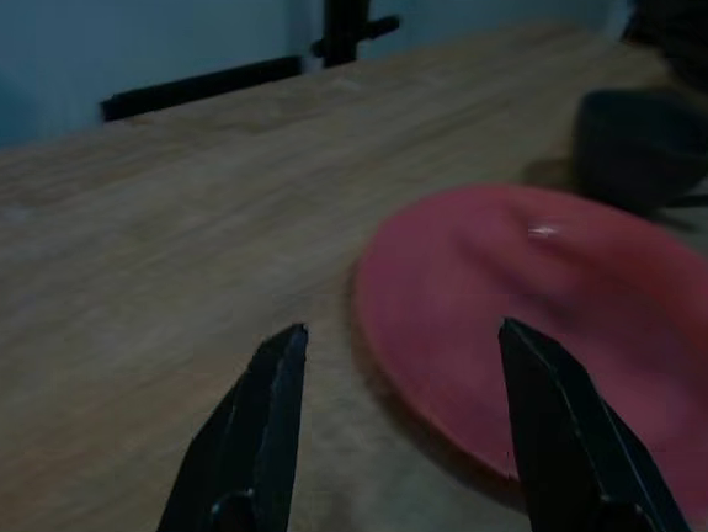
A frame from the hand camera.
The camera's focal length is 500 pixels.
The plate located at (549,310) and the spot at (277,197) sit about 17.7 cm from each other.
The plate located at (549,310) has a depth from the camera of 26.5 cm.
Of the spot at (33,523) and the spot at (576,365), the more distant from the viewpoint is the spot at (33,523).
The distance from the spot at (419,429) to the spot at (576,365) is 13.0 cm.
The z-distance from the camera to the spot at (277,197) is 32.5 cm.
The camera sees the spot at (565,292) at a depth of 27.6 cm.
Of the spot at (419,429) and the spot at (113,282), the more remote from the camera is the spot at (113,282).
